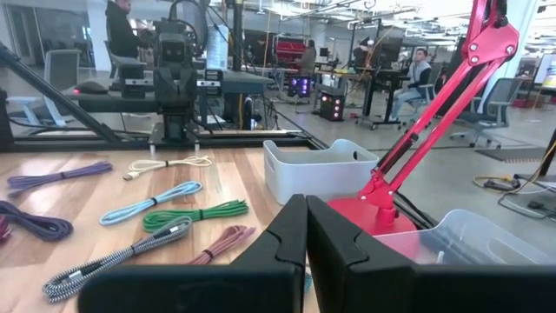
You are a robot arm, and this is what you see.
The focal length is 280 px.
the spot at (475, 138) depth (from camera):
4.7 metres
the spot at (374, 96) observed depth:
5.2 metres
estimated depth of the spot at (354, 96):
5.1 metres
measured depth of the spot at (499, 217):
2.5 metres
